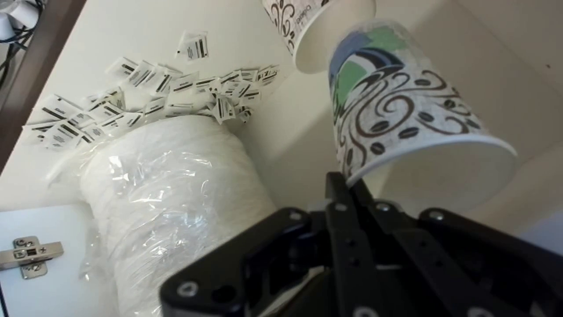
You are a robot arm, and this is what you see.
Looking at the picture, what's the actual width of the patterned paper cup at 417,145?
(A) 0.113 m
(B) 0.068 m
(B)
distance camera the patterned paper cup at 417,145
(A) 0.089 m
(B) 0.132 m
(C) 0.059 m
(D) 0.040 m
(B)
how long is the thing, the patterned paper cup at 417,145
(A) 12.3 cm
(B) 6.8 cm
(A)
